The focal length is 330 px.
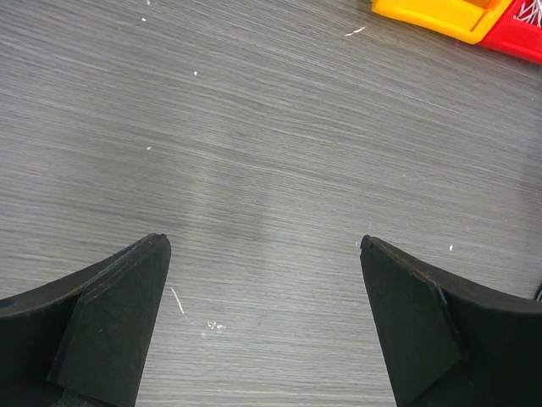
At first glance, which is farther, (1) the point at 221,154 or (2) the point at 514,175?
(2) the point at 514,175

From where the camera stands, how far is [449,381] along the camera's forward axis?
7.9cm

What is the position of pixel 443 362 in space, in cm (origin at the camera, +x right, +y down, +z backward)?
(4.2, 3.9, -8.1)

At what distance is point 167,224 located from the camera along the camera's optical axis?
0.876 ft

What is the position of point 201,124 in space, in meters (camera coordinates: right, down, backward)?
(-0.058, -0.067, -0.274)

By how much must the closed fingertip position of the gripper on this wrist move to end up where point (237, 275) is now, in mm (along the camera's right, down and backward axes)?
(-26, 42, -134)

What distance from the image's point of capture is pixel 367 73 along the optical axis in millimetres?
318

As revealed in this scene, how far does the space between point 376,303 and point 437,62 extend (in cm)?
31.1

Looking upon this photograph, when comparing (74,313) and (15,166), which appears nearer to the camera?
(74,313)

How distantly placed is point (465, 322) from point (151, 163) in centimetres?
24.3

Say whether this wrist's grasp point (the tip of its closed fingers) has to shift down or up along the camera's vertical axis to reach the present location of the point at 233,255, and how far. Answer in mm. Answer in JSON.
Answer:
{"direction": "down", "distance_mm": 24}

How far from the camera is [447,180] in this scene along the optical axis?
0.346 metres

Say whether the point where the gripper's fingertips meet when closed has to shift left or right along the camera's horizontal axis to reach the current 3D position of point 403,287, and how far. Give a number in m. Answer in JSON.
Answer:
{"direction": "right", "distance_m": 0.045}

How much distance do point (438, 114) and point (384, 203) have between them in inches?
4.42

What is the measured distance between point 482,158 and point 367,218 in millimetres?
157

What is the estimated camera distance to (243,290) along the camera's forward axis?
28.5 centimetres

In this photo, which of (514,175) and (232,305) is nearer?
(232,305)

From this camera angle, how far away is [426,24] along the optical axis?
0.303 m

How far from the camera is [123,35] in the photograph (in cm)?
25.6

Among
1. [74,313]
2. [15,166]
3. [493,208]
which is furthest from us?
[493,208]

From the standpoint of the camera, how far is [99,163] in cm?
25.3

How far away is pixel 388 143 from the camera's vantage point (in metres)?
0.325

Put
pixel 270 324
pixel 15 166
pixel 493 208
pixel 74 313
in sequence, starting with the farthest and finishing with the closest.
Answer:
pixel 493 208 > pixel 270 324 > pixel 15 166 > pixel 74 313

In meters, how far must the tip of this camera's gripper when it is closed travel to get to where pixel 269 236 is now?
0.142

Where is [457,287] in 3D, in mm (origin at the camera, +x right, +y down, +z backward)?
(49, 22, -87)

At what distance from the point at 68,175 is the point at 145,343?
179 millimetres

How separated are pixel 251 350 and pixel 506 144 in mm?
350
